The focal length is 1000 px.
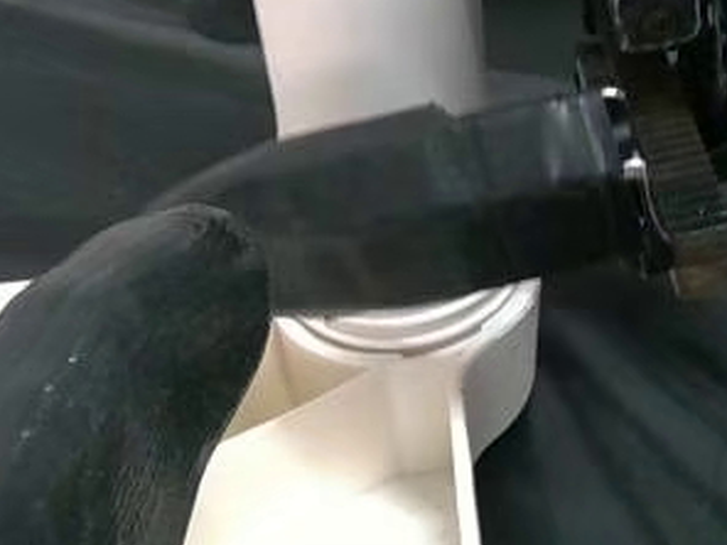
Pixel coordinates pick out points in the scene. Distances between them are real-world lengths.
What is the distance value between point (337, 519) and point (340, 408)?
2.5 centimetres

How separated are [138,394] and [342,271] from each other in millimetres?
64

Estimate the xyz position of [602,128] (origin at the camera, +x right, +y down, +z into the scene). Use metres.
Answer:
(0.032, -0.019, 0.129)

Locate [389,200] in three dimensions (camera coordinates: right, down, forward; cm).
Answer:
(0.4, -1.0, 13.1)

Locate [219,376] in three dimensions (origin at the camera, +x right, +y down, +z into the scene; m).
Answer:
(-0.012, 0.009, 0.091)

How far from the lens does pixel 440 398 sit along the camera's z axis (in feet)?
0.66

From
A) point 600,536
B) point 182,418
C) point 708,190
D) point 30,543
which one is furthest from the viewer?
point 600,536

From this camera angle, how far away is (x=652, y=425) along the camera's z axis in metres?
0.23

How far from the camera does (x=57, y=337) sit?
72mm

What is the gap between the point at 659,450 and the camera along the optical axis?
222mm

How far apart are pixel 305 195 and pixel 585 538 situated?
4.47 inches

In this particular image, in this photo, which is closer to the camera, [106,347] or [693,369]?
[106,347]

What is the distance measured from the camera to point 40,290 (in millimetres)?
78

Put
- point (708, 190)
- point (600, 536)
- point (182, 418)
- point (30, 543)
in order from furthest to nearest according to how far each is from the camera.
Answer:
point (600, 536) > point (708, 190) > point (182, 418) > point (30, 543)

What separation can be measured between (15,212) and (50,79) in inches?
2.82

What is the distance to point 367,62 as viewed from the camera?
14.6 centimetres

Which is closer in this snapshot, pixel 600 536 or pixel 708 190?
pixel 708 190

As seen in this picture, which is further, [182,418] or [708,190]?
[708,190]

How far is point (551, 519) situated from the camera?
21.4 centimetres

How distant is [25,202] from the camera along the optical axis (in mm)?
313

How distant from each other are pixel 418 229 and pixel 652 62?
0.134 ft

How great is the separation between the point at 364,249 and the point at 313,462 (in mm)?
88

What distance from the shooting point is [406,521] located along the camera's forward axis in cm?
20.6
